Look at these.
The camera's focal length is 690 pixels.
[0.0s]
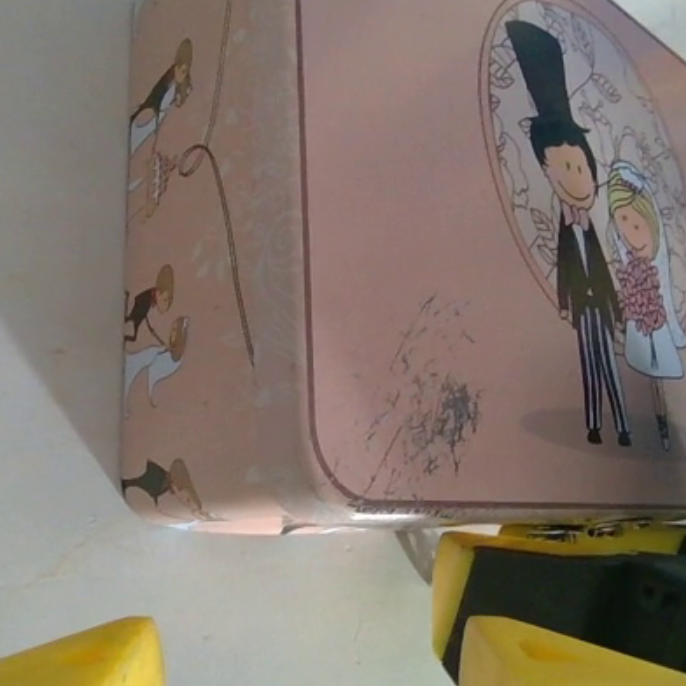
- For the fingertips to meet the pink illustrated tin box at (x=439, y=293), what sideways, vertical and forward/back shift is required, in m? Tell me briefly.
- 0.029 meters to the right, 0.027 meters up and 0.078 meters forward in the hand's frame.
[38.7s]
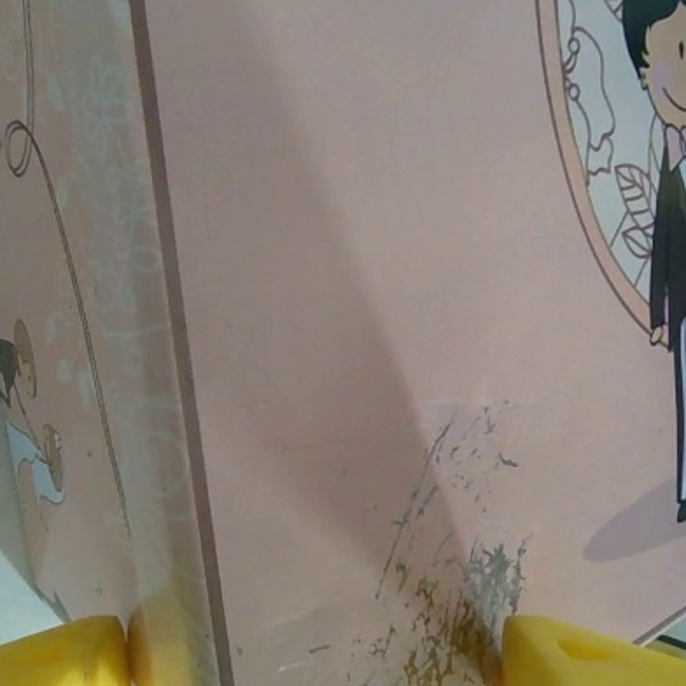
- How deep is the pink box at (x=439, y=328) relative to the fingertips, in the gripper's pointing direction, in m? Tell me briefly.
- Roughly 0.008 meters ahead of the tips.
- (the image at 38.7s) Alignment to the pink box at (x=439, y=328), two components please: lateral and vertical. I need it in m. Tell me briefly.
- Go 0.015 meters to the right and 0.044 meters up.
